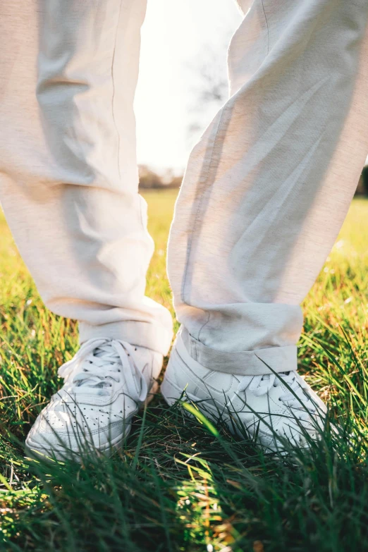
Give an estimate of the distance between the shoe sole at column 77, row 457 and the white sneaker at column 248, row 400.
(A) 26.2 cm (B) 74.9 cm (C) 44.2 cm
A
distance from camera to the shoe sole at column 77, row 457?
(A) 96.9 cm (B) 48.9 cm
A
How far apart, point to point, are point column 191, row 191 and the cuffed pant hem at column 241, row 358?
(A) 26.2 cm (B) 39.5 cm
A
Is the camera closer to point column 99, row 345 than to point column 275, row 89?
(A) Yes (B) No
B
